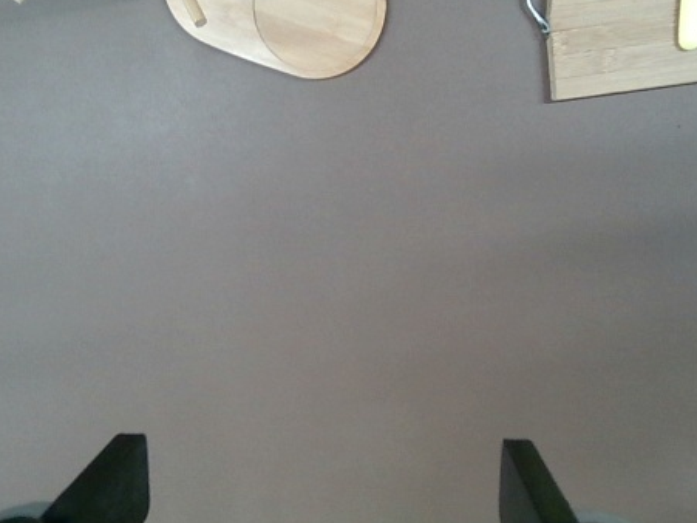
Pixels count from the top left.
What's the camera's distance to the surface at (44, 440)?
a. 688 mm b. 1226 mm
a.
What's the camera's distance to the surface at (139, 311)?
a. 652 mm b. 376 mm
a.
What's the camera's distance to the surface at (76, 401)?
a. 676 mm b. 962 mm
a.
What's the camera's distance to the surface at (275, 481)?
a. 691 mm b. 385 mm
a.
What's the camera's distance to the surface at (515, 356)?
a. 649 mm b. 367 mm
a.
What's the camera's distance to the surface at (507, 317)?
a. 243 mm b. 640 mm c. 395 mm d. 150 mm
b.
Give me the depth of the surface at (39, 447).
a. 690 mm b. 186 mm c. 358 mm d. 96 mm
a.
